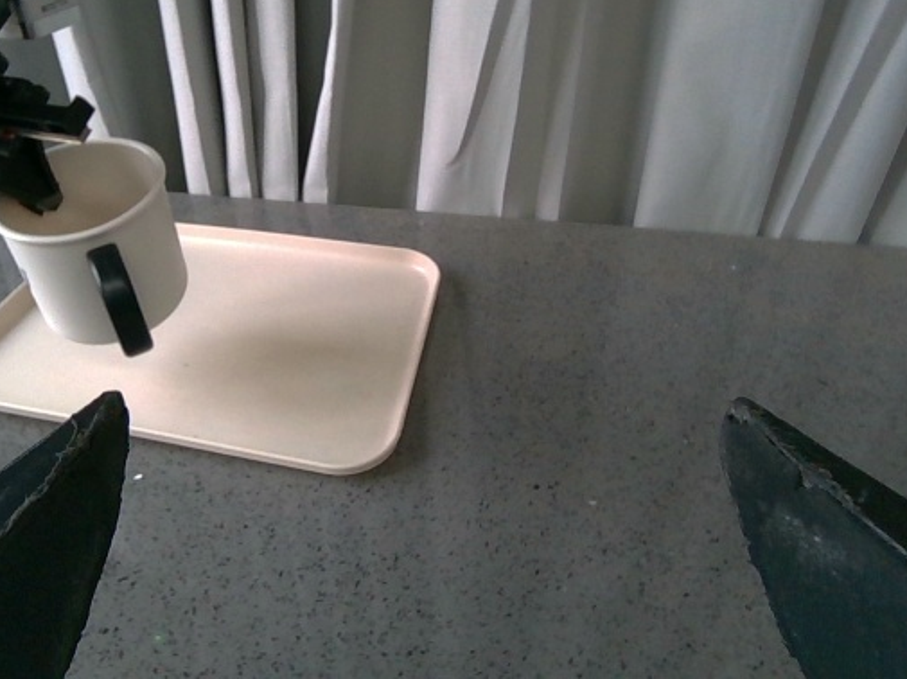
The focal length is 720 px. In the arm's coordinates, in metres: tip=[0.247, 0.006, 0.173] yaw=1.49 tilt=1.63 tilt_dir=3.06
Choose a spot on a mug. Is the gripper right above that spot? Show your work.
Mug: at (101, 264)
Where the gripper would land: below the picture
Error right in the picture ~ -0.145 m
Error up in the picture ~ 0.242 m
Picture right, in the arm's axes = (cos(yaw), sin(yaw)) = (cos(1.49), sin(1.49)) = (0.081, 0.997)
Picture up, in the arm's axes = (-sin(yaw), cos(yaw)) = (-0.997, 0.081)
Move = error right * picture right + error up * picture up = -0.145 * (0.081, 0.997) + 0.242 * (-0.997, 0.081) = (-0.253, -0.125) m
New position = tip + move = (0.247, 0.006) + (-0.253, -0.125) = (-0.006, -0.119) m
Length of the move = sqrt((-0.253)**2 + (-0.125)**2) = 0.282 m
Lined up (within 0.02 m)? 0.282 >= 0.02, so no
